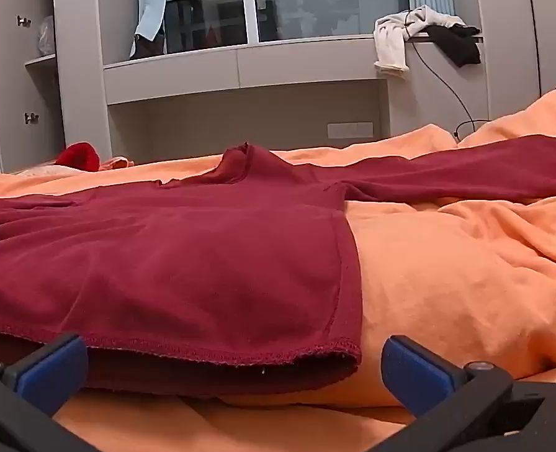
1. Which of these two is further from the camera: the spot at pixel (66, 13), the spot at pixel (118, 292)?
The spot at pixel (66, 13)
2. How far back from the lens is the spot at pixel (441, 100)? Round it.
Around 193 centimeters
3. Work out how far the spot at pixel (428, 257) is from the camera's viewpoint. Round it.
Around 31 centimeters
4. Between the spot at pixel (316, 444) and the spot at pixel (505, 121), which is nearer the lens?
The spot at pixel (316, 444)
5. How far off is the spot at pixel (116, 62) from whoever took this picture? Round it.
Around 225 centimeters
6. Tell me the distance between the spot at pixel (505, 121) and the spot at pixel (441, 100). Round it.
Around 133 centimeters
